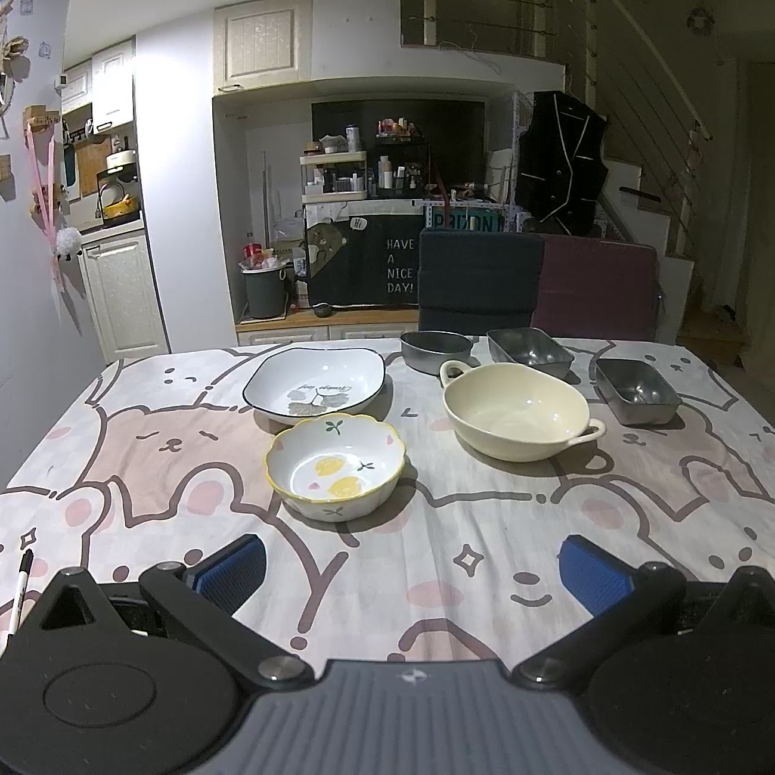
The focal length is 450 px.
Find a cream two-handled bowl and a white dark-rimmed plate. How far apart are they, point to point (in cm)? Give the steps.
Cream two-handled bowl: at (518, 410), depth ≈ 59.4 cm
White dark-rimmed plate: at (314, 379), depth ≈ 65.4 cm
Difference in the image plane ≈ 29.5 cm
Depth difference = 65.4 − 59.4 = 6.0 cm
Straight-line distance = √(difference in the image plane² + depth difference²) = √(29.5² + 6.0²) = 30.1 cm
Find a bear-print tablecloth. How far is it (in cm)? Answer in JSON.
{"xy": [176, 453], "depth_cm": 51.3}
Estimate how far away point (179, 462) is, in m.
0.499
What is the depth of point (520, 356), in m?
0.739
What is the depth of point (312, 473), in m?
0.481
